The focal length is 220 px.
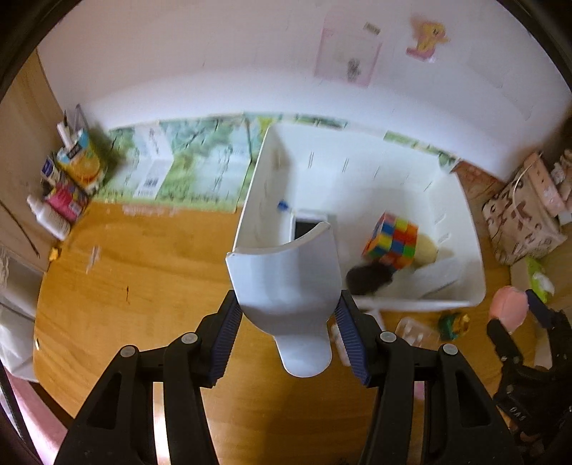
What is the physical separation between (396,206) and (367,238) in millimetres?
93

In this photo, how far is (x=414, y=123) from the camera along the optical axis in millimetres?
253

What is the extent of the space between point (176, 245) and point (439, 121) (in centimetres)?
44.1

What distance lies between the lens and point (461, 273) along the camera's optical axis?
0.797ft

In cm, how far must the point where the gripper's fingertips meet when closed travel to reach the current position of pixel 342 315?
4.2

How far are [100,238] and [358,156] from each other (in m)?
0.480

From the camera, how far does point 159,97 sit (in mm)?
247

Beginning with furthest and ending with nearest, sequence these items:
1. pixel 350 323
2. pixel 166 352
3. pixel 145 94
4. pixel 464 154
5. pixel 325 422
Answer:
pixel 464 154 > pixel 145 94 > pixel 325 422 > pixel 350 323 > pixel 166 352

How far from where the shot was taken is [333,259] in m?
0.104

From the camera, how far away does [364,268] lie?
272mm

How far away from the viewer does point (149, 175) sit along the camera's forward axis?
357mm

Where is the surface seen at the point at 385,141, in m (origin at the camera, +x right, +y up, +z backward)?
(0.153, 0.151, -0.291)

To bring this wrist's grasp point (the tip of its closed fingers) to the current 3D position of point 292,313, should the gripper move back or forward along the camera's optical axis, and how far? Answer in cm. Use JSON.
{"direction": "back", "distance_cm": 2.8}

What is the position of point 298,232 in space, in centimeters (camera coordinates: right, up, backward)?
(1.6, 0.9, -28.3)

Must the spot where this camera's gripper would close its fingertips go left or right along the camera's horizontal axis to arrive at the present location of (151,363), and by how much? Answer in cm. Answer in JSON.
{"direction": "left", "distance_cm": 4.9}

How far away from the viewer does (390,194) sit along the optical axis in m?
0.355

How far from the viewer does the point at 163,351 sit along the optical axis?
0.067 m

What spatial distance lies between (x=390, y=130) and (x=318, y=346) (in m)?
0.312

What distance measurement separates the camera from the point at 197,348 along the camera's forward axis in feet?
0.222

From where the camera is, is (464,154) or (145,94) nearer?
(145,94)

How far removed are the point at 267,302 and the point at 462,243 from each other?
1.026 feet

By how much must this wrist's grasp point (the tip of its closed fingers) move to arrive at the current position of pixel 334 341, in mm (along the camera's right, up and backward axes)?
(61, -94, -120)

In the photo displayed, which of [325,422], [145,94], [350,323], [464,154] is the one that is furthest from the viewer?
[464,154]

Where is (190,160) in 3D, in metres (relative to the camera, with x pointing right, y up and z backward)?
(-0.183, 0.151, -0.370)

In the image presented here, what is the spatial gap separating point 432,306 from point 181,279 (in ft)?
1.074

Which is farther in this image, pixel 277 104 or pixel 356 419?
pixel 277 104

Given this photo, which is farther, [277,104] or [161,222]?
[161,222]
